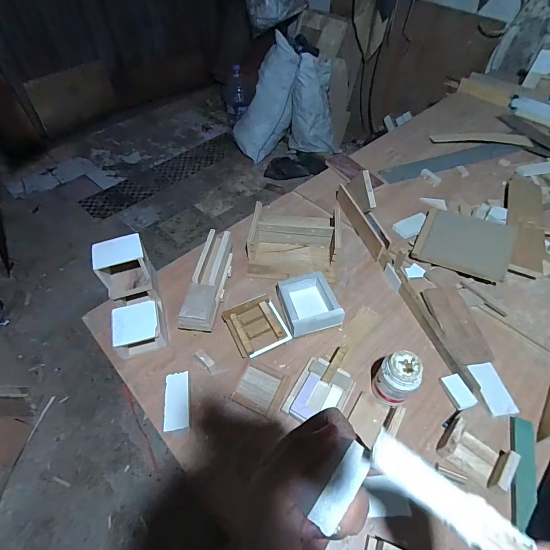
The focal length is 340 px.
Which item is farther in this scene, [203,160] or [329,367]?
[203,160]

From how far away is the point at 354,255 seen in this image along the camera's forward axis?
100.5cm

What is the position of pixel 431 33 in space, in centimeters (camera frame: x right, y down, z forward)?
(94.3, -146.0, 202.4)

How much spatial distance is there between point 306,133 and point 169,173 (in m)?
1.028

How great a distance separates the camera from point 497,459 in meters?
0.658

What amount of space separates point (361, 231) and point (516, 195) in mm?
584

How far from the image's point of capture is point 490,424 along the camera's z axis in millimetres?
701

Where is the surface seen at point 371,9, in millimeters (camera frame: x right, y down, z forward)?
(616, -1685, 2130)

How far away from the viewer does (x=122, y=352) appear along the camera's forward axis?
0.786m

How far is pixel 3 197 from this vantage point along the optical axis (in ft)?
6.986

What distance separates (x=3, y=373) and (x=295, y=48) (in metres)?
2.461

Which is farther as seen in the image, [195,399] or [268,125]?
[268,125]

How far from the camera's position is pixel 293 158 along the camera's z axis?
95.82 inches

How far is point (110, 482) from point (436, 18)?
9.328ft

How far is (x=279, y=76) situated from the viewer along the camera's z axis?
92.65 inches

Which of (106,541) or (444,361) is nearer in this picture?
(444,361)

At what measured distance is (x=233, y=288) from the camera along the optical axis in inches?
36.90

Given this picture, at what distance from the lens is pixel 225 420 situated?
2.353ft

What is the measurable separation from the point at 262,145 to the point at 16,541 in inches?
96.51

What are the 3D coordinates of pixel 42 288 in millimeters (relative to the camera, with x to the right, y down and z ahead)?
(-1228, 74, 1769)

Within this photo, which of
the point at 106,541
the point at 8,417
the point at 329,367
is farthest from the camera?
the point at 8,417

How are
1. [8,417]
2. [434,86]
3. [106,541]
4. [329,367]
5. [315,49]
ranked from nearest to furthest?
[329,367] < [106,541] < [8,417] < [434,86] < [315,49]

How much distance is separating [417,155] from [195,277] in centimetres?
98.8
